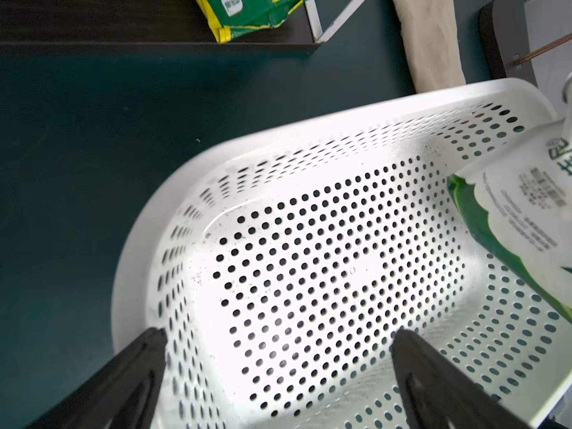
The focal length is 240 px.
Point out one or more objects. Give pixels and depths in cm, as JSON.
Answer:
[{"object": "pale glove", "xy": [430, 40], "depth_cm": 30.3}]

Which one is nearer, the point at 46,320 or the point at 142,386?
the point at 142,386

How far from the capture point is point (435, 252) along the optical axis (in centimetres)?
27.0

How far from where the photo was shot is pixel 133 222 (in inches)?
6.34

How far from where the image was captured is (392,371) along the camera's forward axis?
22.3cm

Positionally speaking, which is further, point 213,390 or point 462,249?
point 462,249

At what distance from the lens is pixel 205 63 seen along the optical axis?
187 millimetres

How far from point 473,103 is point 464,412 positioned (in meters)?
0.201

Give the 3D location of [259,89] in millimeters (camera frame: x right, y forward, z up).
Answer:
(-24, 208, 103)

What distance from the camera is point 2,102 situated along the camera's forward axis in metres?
0.132

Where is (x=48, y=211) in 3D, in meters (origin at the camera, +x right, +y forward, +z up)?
(-0.144, 0.141, 0.002)

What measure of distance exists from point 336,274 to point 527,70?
544mm

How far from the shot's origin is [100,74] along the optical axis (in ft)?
0.506

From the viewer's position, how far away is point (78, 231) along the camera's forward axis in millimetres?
147

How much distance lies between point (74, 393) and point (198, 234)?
11.8 centimetres

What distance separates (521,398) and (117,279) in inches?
11.58

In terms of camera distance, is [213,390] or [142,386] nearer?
[142,386]

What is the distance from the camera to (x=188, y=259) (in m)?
0.172
